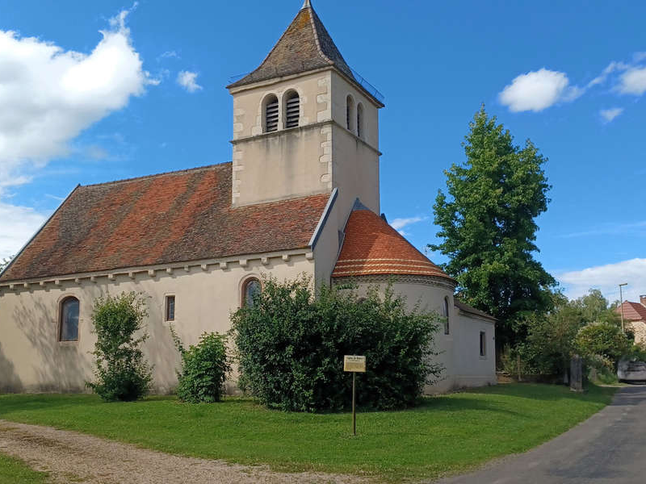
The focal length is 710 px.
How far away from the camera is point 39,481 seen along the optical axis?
1163 centimetres

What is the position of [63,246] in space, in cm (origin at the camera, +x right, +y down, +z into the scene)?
(-1177, 20, 3201)

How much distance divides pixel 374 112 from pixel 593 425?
17036 millimetres

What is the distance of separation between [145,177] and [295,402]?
60.8 ft

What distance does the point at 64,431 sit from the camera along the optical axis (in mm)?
17539

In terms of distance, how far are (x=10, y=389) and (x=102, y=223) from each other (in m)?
8.28

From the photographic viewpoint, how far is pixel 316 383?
19891 millimetres

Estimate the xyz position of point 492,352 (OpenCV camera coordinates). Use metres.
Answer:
(7.99, 5.24, 33.33)

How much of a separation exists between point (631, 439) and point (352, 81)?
60.1 ft

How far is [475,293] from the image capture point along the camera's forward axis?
3793cm

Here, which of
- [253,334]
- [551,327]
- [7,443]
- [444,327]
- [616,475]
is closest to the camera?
[616,475]

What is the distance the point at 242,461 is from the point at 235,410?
6.40 meters

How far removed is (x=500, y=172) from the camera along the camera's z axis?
38.3 meters

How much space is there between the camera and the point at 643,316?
64.2 m

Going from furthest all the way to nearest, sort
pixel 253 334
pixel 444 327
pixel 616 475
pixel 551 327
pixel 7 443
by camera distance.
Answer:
pixel 551 327 → pixel 444 327 → pixel 253 334 → pixel 7 443 → pixel 616 475

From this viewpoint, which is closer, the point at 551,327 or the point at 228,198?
the point at 228,198

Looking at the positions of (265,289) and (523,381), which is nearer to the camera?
(265,289)

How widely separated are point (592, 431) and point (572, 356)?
59.4 feet

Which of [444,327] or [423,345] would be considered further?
[444,327]

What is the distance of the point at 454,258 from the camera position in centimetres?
3902

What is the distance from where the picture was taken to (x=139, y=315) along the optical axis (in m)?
24.6

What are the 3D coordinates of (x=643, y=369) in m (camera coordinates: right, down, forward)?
(22.13, 8.82, 48.63)

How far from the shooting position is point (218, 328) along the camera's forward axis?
85.9 feet
